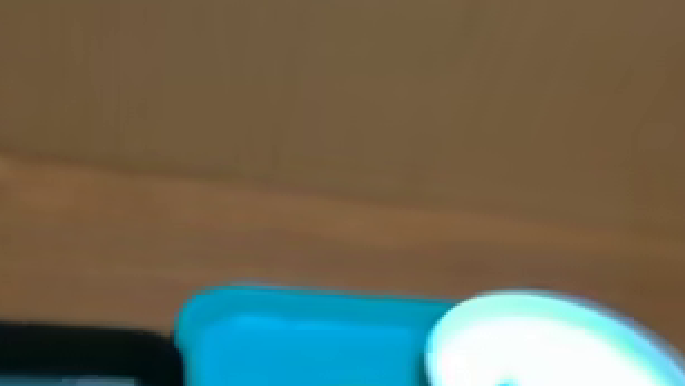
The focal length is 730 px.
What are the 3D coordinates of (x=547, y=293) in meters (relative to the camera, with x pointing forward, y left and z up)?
(0.628, -0.177, -0.087)

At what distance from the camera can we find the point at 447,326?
0.496 meters

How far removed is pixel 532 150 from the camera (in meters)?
0.726

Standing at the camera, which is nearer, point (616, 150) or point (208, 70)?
point (208, 70)

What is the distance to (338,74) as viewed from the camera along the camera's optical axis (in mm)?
638

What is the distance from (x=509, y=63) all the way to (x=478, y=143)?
8.1 centimetres

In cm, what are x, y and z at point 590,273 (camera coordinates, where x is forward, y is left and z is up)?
(68.2, -23.1, -7.6)

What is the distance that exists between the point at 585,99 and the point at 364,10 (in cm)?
24.2

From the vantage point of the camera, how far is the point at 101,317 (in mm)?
456

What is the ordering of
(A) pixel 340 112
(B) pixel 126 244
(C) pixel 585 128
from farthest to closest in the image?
(C) pixel 585 128 → (A) pixel 340 112 → (B) pixel 126 244

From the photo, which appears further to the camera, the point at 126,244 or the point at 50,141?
the point at 50,141

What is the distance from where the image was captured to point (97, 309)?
462mm

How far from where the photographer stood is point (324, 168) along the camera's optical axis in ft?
2.234

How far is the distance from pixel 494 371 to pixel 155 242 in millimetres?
266

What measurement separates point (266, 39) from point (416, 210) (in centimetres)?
21.8

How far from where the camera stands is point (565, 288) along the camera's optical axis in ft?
2.113

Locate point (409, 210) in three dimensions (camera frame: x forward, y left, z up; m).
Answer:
(0.701, -0.063, -0.018)

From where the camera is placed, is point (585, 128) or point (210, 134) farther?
point (585, 128)

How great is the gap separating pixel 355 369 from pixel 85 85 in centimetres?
32.0

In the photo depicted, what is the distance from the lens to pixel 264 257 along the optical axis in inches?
22.26

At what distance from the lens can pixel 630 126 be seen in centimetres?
73.8

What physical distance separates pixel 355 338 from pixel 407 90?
9.95 inches

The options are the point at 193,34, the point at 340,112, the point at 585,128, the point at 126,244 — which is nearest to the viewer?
the point at 126,244
